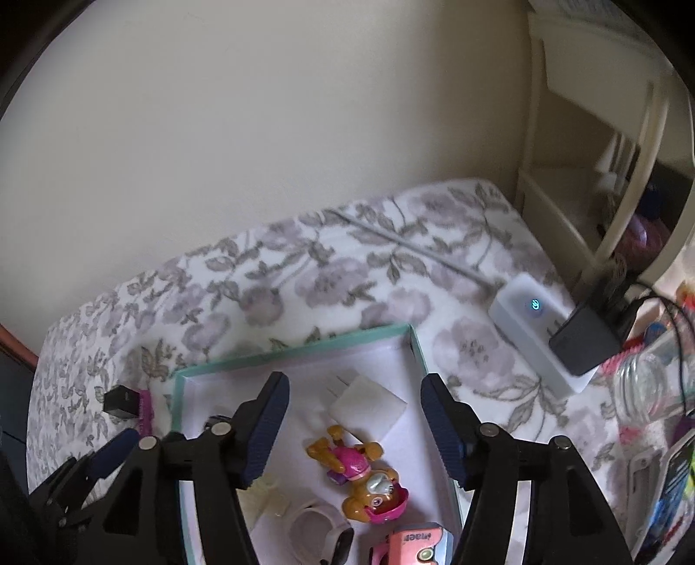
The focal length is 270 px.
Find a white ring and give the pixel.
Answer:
(311,524)

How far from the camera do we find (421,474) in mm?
167

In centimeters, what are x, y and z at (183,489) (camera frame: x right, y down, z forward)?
(-16.0, 17.2, 17.0)

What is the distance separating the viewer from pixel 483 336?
0.218 metres

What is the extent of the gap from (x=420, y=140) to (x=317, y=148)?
13.9cm

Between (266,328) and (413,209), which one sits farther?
(413,209)

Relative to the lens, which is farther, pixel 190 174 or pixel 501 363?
pixel 190 174

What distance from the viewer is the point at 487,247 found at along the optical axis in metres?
0.269

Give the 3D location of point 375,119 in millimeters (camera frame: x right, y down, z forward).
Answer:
(30, -238, 279)

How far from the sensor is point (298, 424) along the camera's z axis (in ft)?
0.670

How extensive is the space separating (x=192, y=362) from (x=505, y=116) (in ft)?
1.740

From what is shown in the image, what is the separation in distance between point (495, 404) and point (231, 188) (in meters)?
0.402

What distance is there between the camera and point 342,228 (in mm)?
323

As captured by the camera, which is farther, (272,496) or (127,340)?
(127,340)

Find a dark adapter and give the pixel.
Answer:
(584, 341)

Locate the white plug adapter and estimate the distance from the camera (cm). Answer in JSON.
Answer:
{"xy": [367, 402], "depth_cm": 18.0}

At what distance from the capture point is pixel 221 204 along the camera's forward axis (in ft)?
1.105

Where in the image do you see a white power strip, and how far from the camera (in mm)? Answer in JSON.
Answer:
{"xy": [528, 320], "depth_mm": 186}

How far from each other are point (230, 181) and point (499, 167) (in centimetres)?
41.0

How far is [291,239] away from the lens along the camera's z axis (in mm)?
330

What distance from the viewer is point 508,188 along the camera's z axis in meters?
0.372
